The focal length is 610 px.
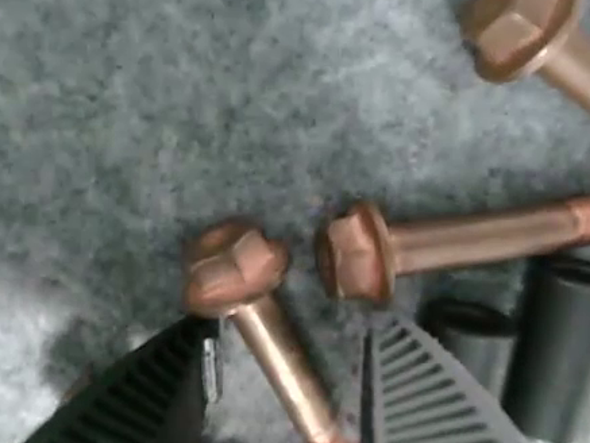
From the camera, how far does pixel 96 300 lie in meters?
0.110

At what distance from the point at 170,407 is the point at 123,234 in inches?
1.24

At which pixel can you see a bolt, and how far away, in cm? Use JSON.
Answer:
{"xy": [278, 376], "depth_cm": 11.5}

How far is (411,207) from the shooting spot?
0.119 meters

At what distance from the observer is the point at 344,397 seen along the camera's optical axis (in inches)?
4.98

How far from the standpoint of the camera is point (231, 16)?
10.3cm

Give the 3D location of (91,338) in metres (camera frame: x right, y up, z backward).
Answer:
(-0.038, -0.022, -0.111)

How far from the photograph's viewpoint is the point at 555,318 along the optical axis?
11.8cm

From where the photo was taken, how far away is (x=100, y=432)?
9.1 centimetres

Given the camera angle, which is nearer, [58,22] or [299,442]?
[58,22]

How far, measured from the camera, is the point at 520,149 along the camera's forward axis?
121 mm

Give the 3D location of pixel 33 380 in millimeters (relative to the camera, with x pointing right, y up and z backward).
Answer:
(-49, -30, -111)

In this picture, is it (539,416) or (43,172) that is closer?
(43,172)

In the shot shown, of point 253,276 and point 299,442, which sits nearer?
point 253,276

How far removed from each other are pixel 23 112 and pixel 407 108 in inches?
2.65

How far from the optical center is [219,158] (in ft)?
0.355

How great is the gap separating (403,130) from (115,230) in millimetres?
56
